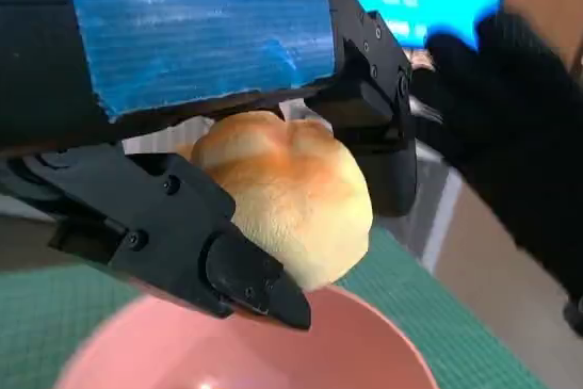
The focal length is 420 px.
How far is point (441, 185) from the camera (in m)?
1.266
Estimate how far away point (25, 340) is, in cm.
31.9
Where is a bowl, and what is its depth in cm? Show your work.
Location: (161, 352)
Opposite edges: (82, 345), (413, 345)
Size in pixels = 413 − 82 = 331 px
True size ≈ 18.4 cm
Distance = focal length × true size / size in pixels = 420 × 18.4 / 331 = 23.3 cm
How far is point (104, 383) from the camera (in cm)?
21.7
